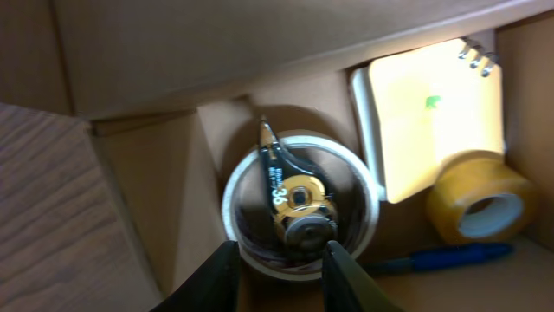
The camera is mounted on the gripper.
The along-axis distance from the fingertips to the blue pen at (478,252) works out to 0.051 meters.
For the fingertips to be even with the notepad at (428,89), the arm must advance 0.081 meters.
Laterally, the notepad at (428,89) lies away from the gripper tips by 0.081 meters to the right.
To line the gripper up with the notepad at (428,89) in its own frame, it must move 0.038 meters up.
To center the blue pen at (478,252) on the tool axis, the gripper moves 0.117 meters to the right and 0.050 meters down.
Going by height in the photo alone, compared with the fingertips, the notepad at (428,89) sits higher.
